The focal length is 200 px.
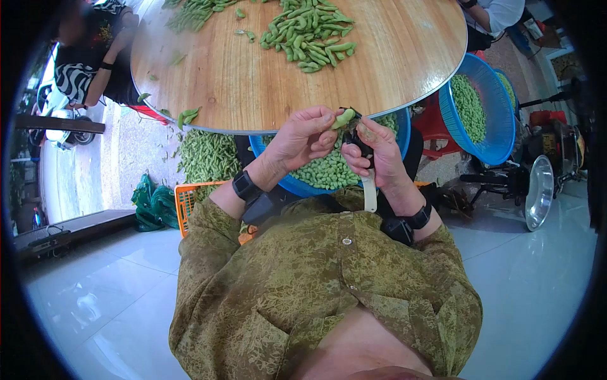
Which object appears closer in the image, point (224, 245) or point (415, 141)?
point (224, 245)

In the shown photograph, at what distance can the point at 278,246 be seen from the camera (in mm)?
233

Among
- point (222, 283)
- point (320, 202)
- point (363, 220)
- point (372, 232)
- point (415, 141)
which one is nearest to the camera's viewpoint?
point (222, 283)

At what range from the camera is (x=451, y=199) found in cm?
92.9

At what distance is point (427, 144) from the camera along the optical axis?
3.361 feet

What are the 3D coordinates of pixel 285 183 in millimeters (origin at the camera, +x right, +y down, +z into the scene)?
(-51, 1, 479)

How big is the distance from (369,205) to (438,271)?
0.535 feet

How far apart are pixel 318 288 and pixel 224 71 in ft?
1.348

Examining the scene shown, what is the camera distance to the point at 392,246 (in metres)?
0.236

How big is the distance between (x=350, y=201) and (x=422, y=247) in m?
0.184

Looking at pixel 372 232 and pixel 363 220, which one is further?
pixel 363 220

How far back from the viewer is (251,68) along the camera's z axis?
1.070 feet

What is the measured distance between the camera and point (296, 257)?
8.50 inches

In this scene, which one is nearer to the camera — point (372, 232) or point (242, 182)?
point (372, 232)

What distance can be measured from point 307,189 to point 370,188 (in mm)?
212

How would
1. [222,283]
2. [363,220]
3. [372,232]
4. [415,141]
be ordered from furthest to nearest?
1. [415,141]
2. [363,220]
3. [372,232]
4. [222,283]

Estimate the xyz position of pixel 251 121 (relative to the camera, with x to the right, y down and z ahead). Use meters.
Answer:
(-0.101, -0.114, 0.336)

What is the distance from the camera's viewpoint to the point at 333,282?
18.8 cm

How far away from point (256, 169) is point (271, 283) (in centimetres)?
17.8

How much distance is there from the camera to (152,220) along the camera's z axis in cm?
106.4

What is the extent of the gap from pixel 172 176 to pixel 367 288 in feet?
4.622

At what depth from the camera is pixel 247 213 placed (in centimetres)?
30.4

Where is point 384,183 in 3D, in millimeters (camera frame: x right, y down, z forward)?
(124, 0, 294)
